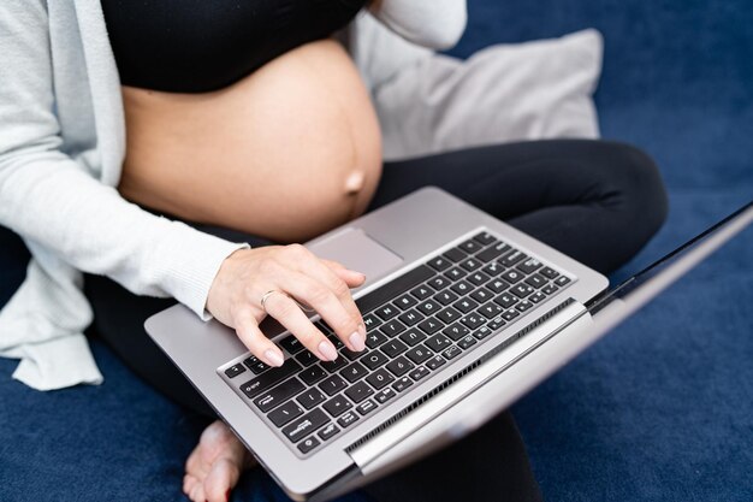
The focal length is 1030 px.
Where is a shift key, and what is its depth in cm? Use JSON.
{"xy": [270, 378], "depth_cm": 79.1}
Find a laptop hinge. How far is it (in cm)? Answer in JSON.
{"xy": [462, 385], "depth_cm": 78.1}
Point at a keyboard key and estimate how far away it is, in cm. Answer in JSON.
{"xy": [393, 288], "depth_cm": 87.0}
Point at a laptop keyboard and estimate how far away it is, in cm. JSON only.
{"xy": [398, 338], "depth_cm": 81.9}
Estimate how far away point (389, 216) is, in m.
0.972
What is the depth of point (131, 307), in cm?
96.8
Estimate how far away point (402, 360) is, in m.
0.799
